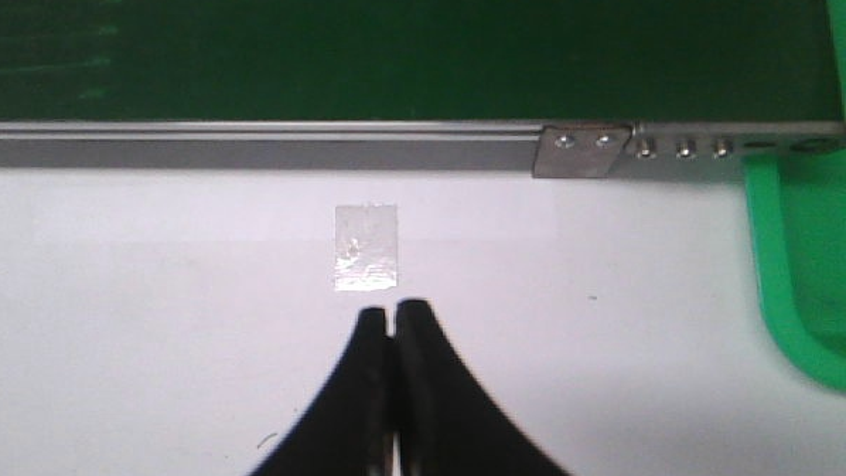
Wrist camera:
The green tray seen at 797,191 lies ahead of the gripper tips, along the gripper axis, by 7.5 inches.
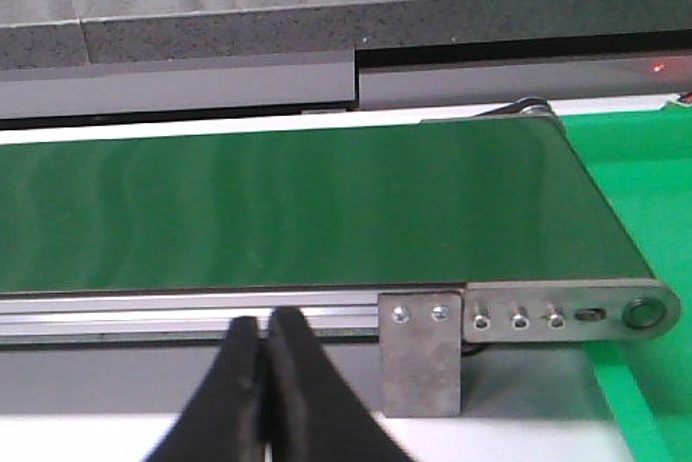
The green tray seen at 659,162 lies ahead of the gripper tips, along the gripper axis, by 13.3 inches.
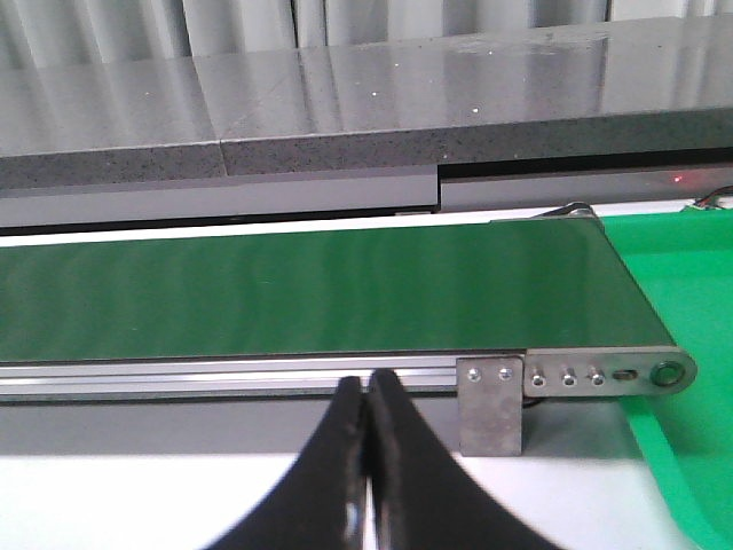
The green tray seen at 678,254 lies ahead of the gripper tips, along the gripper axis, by 13.2 inches.
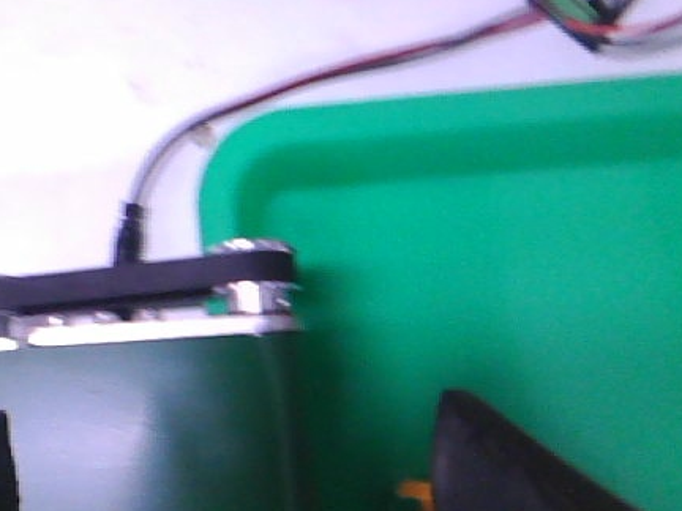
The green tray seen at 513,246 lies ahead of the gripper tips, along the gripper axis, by 6.4 inches.
